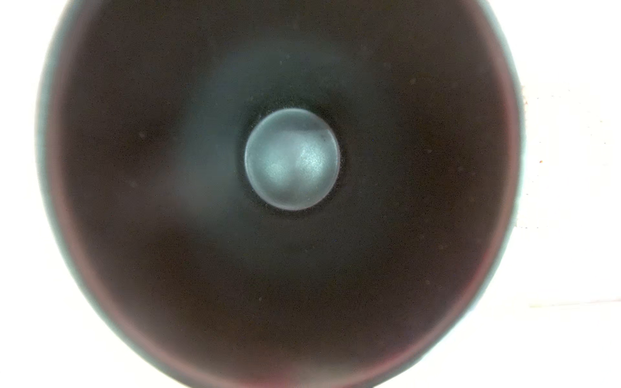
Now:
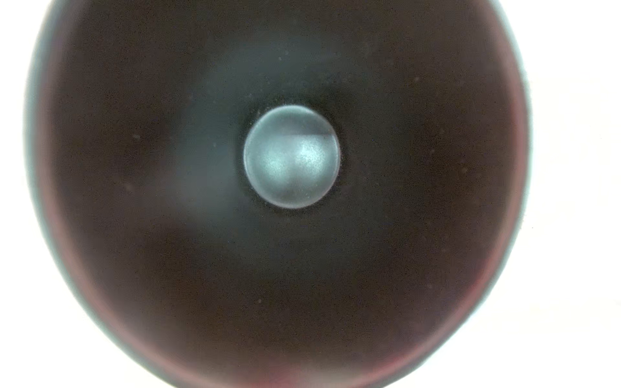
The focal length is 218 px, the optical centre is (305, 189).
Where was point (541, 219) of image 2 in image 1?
[538, 215]
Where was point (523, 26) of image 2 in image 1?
[521, 35]
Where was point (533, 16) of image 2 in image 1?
[531, 26]
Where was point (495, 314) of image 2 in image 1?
[494, 303]
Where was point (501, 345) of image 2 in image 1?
[499, 332]
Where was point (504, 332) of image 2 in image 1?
[502, 321]
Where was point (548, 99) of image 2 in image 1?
[545, 103]
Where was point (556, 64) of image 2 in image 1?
[553, 70]
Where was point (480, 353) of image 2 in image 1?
[480, 340]
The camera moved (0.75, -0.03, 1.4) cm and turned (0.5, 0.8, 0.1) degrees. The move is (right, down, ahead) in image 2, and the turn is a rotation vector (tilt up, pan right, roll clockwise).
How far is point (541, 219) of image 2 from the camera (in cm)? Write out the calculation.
In image 1: (538, 215)
Lens distortion: small
With the camera's turn undone = (538, 215) rotated by (-0.5, -0.8, -0.1) degrees = (532, 216)
Disparity in x = 532 - 541 = -9 px, too small to triangulate
Estimated depth ≈ 16.6 cm
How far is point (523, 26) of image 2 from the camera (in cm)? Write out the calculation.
In image 1: (521, 35)
Lens distortion: small, but non-square pixels can throw off triangulation
Estimated depth ≈ 14.5 cm
